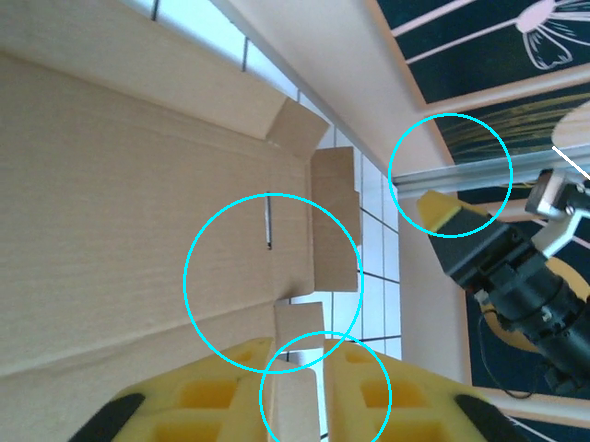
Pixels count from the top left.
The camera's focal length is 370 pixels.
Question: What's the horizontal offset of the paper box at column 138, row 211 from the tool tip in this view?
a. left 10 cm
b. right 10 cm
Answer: a

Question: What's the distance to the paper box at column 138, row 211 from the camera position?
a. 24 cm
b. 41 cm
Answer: a

